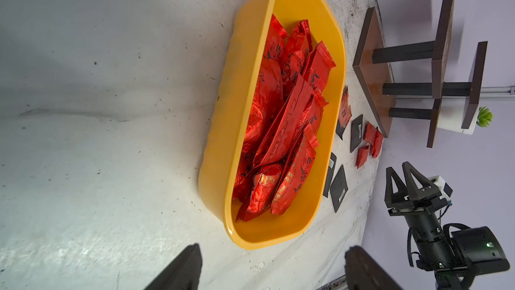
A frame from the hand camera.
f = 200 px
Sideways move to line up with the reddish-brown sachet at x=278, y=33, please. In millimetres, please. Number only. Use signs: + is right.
2
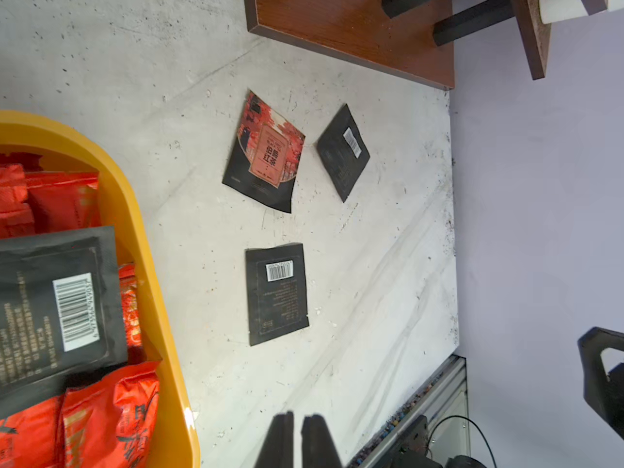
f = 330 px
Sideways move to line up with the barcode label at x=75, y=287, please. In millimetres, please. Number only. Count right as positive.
-113
